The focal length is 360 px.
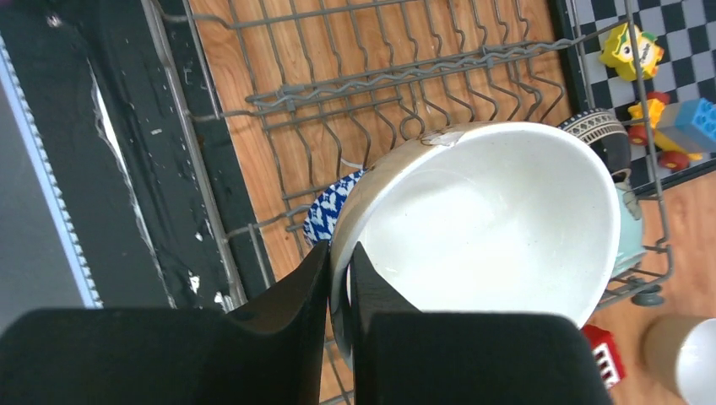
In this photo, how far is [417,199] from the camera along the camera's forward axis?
0.584 feet

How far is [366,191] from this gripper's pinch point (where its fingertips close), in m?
0.039

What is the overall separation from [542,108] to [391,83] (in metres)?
0.198

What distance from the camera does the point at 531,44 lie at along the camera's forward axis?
430 mm

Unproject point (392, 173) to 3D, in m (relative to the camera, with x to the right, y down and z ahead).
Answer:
(0.012, -0.008, 0.115)

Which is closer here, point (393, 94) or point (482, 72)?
point (393, 94)

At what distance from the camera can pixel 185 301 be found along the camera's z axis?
34.4cm

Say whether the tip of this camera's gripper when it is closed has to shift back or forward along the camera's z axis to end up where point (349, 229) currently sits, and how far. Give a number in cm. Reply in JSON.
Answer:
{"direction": "back", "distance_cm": 3.5}

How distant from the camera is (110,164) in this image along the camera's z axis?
322 millimetres

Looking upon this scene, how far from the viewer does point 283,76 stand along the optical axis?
1.182ft

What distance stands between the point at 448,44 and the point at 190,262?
35.8cm

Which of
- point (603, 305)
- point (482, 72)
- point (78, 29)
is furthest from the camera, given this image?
point (482, 72)

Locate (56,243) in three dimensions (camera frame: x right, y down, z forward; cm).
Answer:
(-26.0, 3.8, 31.4)

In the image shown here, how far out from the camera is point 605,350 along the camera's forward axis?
43.5 centimetres

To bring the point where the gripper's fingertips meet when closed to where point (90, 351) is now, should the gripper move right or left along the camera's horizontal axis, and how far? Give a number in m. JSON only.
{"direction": "left", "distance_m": 0.017}

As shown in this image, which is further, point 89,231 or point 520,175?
point 89,231

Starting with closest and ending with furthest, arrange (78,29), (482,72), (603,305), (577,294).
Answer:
(577,294), (78,29), (603,305), (482,72)

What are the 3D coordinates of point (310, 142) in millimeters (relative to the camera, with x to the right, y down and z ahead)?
(-45, -59, 371)

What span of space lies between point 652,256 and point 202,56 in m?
0.612

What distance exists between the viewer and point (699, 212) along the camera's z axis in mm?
512

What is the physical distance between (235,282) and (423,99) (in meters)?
0.275

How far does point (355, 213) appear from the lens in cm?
11.6

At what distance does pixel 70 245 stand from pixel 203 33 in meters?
0.226

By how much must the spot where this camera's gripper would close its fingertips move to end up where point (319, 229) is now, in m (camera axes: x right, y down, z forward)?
(-0.023, 0.005, 0.152)

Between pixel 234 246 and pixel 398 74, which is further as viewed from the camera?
pixel 398 74

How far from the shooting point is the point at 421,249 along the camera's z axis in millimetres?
185

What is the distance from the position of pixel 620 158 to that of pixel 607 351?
246 millimetres
